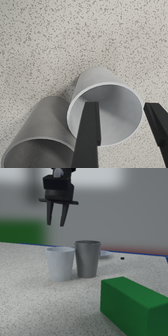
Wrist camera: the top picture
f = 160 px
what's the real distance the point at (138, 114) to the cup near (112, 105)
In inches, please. 2.4
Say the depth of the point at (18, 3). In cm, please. 21.7
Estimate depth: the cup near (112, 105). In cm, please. 25.4
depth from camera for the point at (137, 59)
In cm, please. 25.8
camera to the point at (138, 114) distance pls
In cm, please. 19.6
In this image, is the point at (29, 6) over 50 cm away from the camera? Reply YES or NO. NO
